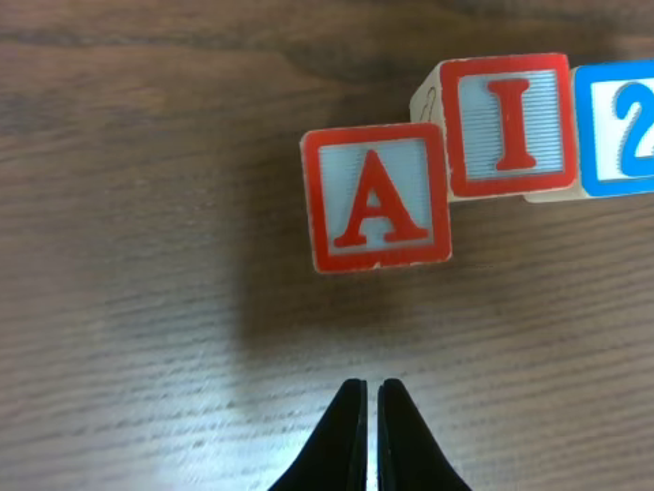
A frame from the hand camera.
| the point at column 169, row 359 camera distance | 12.5 cm |
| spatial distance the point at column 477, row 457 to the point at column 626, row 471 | 4.9 cm |
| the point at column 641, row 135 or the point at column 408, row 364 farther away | The point at column 408, row 364 |
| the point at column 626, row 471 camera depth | 12.8 cm |
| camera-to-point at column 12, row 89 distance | 12.0 cm |
